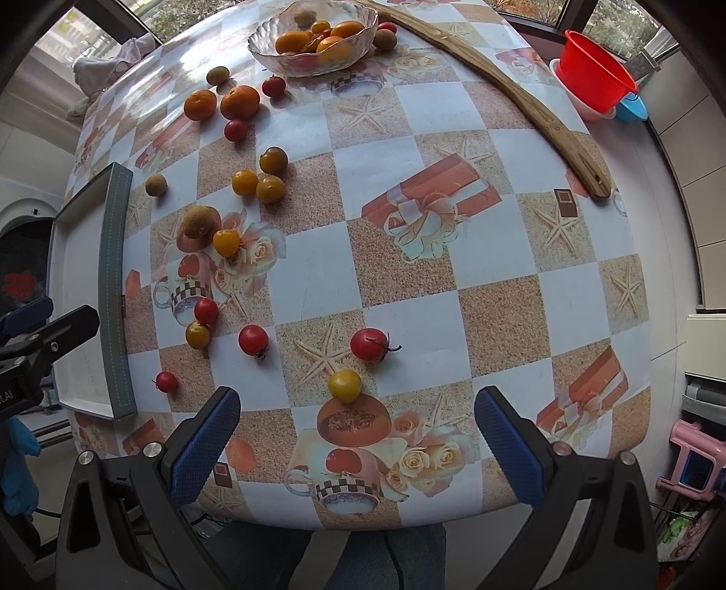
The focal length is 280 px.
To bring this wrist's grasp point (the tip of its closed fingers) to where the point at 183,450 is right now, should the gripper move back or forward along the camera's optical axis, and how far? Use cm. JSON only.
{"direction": "back", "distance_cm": 6.5}

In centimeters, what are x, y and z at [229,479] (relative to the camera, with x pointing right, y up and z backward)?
(-11.2, -14.9, -19.5)

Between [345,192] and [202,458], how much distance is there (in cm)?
18.7

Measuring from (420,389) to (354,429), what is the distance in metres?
0.055

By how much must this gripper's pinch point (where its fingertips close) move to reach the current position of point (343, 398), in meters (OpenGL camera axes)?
(-0.009, -0.021, -0.045)

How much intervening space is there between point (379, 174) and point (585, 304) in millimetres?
190

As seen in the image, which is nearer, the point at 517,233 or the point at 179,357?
the point at 517,233

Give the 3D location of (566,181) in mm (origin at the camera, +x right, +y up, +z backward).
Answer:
(177, 109, -167)

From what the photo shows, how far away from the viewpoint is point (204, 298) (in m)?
0.195

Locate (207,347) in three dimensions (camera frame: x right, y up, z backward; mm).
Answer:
(-123, -31, -207)

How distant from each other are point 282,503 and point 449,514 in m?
0.137

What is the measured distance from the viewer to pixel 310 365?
7.64 inches

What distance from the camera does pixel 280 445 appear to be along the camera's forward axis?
0.194m

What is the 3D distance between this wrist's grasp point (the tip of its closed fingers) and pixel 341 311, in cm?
7.3

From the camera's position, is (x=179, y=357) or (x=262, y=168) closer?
(x=262, y=168)

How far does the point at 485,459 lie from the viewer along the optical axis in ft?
0.552

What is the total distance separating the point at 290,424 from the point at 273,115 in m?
0.267

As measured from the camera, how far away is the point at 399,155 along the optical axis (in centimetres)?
18.9

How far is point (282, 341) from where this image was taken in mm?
197

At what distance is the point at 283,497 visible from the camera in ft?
0.612

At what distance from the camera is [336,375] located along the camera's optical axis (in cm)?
17.8

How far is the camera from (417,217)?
0.185 m

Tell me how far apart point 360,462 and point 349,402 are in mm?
51

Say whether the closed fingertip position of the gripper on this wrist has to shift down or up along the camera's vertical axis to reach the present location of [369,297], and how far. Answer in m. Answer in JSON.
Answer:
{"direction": "up", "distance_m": 0.045}
